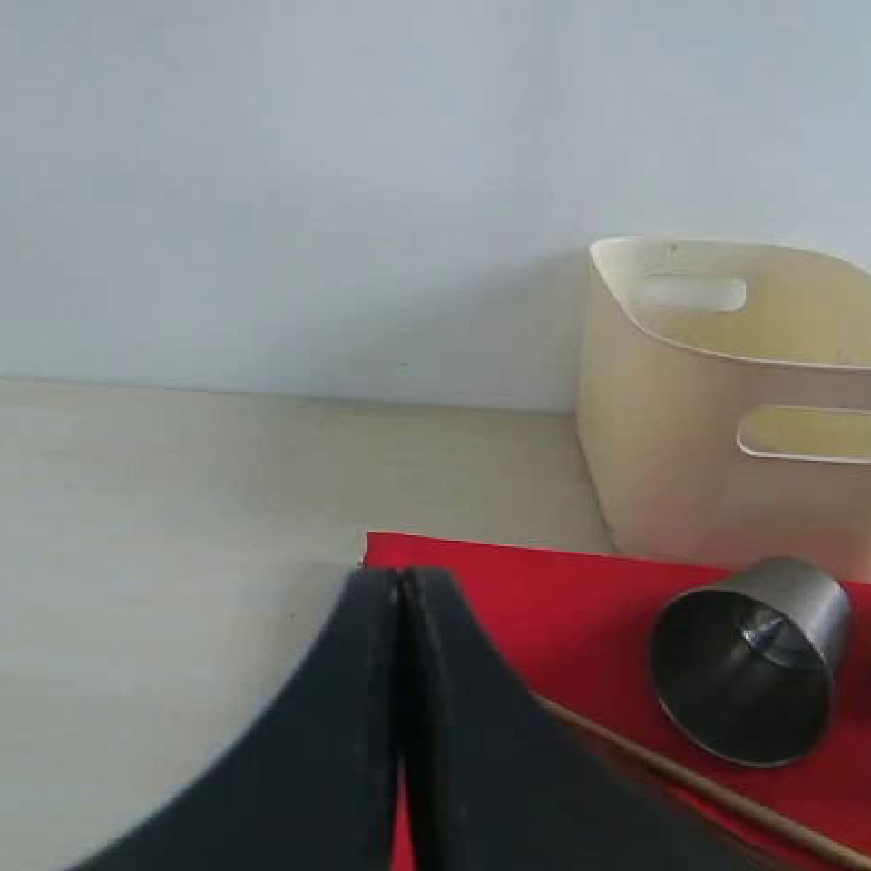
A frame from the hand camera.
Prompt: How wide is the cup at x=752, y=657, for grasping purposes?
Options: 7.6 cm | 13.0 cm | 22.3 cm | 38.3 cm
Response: 7.6 cm

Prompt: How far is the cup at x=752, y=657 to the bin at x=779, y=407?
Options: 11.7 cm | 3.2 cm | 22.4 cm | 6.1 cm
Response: 11.7 cm

